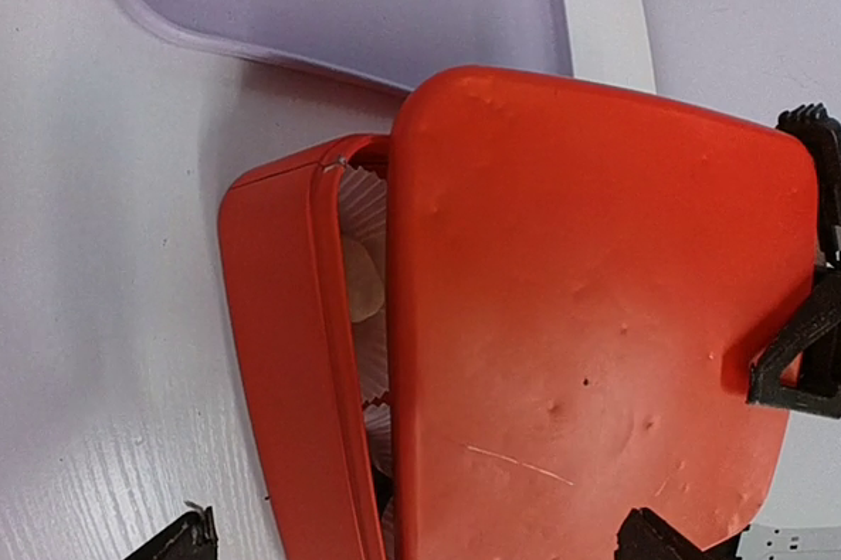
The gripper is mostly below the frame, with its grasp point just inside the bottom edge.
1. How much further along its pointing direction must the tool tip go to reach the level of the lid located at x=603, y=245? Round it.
Around 6 cm forward.
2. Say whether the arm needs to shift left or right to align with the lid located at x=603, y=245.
The lid located at x=603, y=245? right.
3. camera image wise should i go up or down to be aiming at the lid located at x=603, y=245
It's up.
